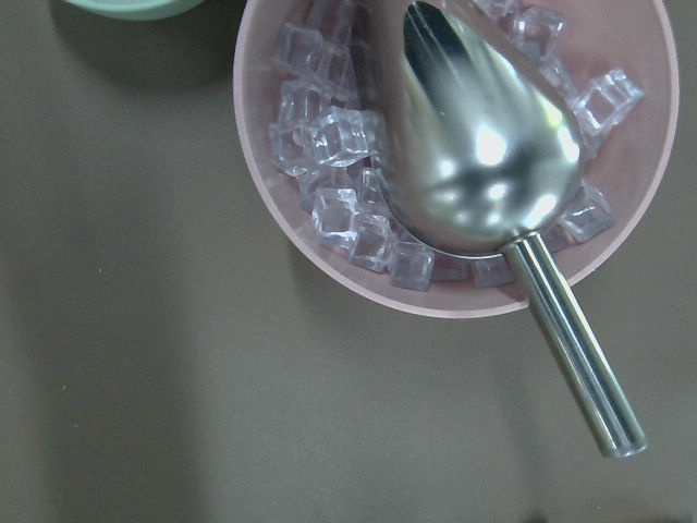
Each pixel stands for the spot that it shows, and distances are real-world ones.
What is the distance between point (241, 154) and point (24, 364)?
0.607 ft

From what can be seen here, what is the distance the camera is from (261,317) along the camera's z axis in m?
0.317

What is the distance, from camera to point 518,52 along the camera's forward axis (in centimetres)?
22.9

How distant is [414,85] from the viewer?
22.9 centimetres

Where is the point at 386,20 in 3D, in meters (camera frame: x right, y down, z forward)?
(0.017, -0.114, 0.239)

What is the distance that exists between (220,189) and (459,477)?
24.3 centimetres

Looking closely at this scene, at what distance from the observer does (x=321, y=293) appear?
0.319 m

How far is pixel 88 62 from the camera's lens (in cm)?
30.0

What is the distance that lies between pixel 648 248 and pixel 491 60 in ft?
0.632

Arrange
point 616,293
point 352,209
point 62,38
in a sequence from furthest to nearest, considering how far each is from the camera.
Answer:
point 616,293 → point 62,38 → point 352,209

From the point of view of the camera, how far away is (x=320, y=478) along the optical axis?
0.326 m

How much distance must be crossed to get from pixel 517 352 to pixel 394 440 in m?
0.099

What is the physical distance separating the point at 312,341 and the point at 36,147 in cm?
20.3

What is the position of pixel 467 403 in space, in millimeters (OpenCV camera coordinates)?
(77, 94, 331)

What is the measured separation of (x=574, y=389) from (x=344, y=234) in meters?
0.125

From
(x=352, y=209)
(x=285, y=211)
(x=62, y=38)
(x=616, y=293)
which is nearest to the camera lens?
(x=285, y=211)

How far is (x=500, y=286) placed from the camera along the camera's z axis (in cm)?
25.0

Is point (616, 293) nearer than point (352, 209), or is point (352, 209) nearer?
point (352, 209)

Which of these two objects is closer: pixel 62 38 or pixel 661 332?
pixel 62 38

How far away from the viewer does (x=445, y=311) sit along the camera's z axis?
22.9cm

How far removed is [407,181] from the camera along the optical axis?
0.759 ft

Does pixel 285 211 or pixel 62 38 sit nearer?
pixel 285 211

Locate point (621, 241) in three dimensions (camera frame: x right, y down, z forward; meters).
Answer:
(0.124, -0.008, 0.231)
